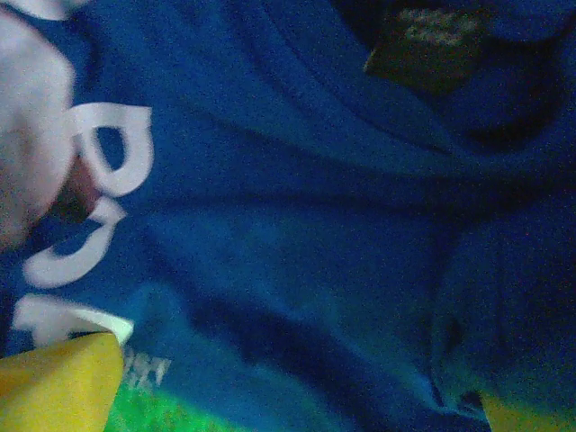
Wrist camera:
Measure how far the blue t-shirt @ column 297, row 225 is from the gripper's fingertips. [mm] No need to be exact. Spell it out.

thirty-four millimetres

